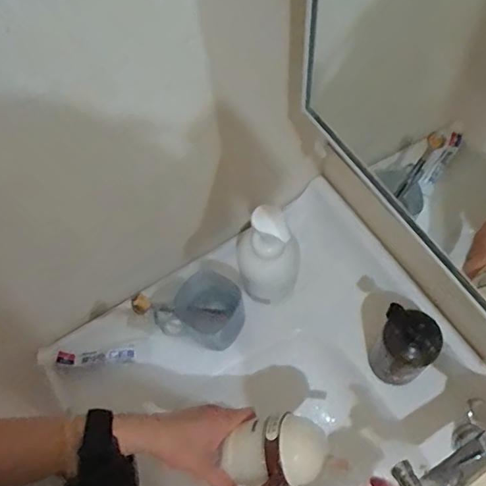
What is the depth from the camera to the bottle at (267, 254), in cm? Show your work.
Edge pixels: (267, 205), (267, 304)
Physical span parallel to the image plane ≈ 12.4 cm
Span in the image = 304 - 205 = 99 px
Focal length ≈ 490 px
Distance = focal length * physical span / span in the image = 490 * 12.4 / 99 = 61.4 cm
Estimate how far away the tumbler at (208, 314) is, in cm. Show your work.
Edge pixels: (210, 269), (210, 349)
Physical span parallel to the image plane ≈ 10.8 cm
Span in the image = 349 - 269 = 80 px
Distance = focal length * physical span / span in the image = 490 * 10.8 / 80 = 66.2 cm
